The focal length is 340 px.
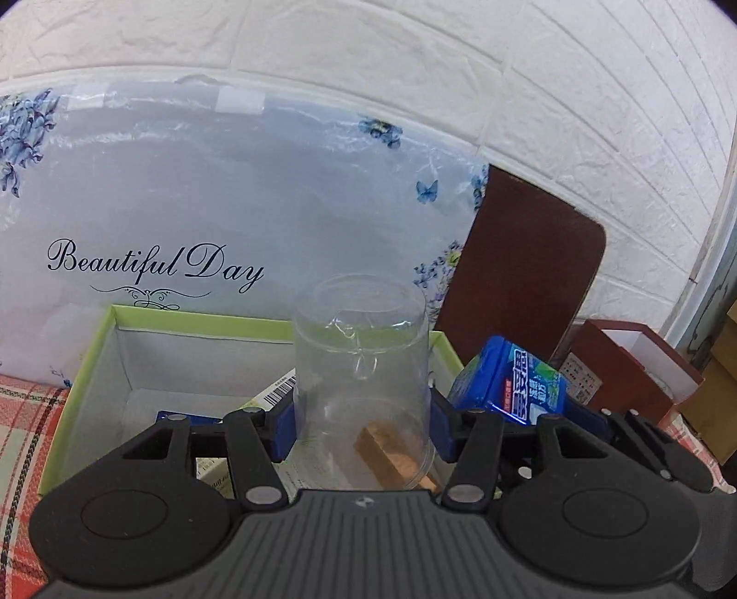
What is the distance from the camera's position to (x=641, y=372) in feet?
1.020

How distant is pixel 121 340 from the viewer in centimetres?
21.5

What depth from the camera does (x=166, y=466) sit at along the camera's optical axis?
0.062 meters

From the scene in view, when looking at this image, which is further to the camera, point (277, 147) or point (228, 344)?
point (228, 344)

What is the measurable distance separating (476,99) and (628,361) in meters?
0.351

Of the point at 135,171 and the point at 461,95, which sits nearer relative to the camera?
the point at 135,171

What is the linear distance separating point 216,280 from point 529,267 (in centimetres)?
27.7

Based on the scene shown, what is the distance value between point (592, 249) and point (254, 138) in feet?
1.160

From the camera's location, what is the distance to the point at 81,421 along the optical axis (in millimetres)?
139

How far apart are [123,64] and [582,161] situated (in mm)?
412

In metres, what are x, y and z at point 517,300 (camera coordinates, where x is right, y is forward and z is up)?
(0.155, 0.322, 0.012)

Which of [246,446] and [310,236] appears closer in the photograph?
[246,446]

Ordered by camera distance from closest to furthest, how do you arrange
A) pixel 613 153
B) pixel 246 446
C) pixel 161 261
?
pixel 246 446 → pixel 161 261 → pixel 613 153

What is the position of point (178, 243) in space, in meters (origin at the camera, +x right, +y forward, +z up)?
(-0.123, 0.200, 0.045)

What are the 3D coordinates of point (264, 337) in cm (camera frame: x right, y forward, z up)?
(-7.5, 25.1, -1.9)

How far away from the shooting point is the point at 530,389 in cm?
16.2

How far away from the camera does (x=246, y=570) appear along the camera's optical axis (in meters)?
0.039

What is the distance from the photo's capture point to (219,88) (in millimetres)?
161

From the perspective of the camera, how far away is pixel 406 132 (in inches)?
8.24

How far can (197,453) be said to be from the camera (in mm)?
86

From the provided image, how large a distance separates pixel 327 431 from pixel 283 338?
0.142 m

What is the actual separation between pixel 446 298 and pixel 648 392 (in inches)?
11.52

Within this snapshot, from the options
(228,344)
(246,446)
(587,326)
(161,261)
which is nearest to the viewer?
(246,446)
